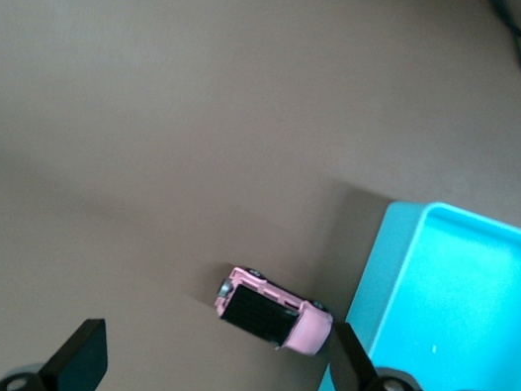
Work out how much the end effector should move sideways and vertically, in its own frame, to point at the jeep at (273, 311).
0.040 meters to the right, 0.086 meters down
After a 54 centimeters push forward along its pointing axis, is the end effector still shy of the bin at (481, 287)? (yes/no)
no
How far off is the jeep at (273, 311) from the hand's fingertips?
0.232 meters
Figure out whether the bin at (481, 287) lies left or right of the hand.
right
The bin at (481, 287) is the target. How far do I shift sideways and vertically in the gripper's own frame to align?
0.280 meters to the right, 0.081 meters down
